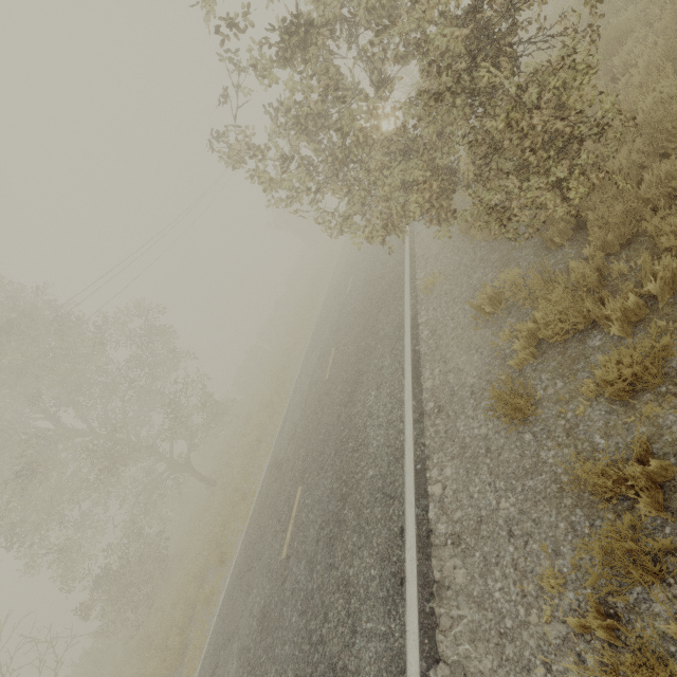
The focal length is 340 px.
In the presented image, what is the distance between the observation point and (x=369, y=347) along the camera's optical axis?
9.01 meters

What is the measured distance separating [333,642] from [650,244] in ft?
20.9

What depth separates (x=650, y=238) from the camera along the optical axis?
3.86m

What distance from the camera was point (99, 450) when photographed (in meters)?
13.1

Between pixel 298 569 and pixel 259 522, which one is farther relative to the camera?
pixel 259 522

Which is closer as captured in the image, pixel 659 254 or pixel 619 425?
pixel 619 425

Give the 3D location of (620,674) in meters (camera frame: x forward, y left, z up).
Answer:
(2.34, -1.95, -2.33)

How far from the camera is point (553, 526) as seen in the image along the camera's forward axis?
319 centimetres

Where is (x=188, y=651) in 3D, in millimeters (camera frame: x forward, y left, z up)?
(9320, 4121, -8607)

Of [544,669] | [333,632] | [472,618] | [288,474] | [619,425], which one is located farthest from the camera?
[288,474]

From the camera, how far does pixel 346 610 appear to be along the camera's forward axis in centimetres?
461

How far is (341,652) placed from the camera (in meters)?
4.30

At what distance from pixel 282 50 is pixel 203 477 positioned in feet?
57.6

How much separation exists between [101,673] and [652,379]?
25.9m

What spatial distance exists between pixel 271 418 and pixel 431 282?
10.1 metres

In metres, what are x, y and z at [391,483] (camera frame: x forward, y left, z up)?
(5.28, -0.83, -2.27)

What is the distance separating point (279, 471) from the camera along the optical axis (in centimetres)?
991

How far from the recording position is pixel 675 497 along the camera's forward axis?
2582 millimetres

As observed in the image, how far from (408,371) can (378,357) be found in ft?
5.23

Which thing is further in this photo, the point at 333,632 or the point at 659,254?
the point at 333,632

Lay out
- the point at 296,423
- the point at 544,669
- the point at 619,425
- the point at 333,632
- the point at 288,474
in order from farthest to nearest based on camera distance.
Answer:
the point at 296,423 > the point at 288,474 > the point at 333,632 > the point at 619,425 > the point at 544,669

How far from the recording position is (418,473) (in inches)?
197

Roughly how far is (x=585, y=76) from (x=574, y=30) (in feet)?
1.50
